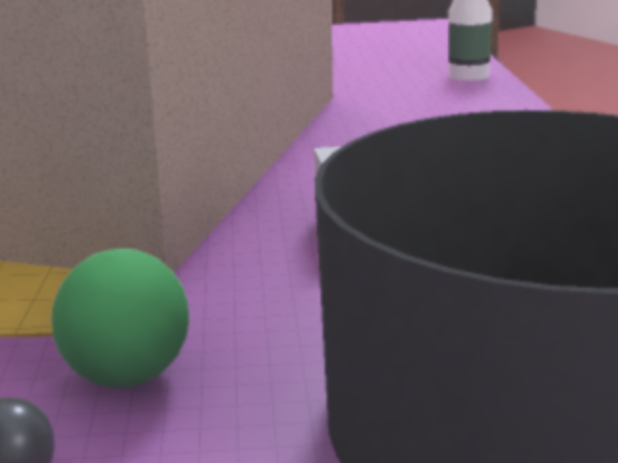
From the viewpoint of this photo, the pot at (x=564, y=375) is 327 millimeters away.
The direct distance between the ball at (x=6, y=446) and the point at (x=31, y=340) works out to 143 millimeters.
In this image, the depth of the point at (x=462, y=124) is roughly 490 millimeters.
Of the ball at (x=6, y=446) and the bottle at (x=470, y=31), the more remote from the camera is the bottle.
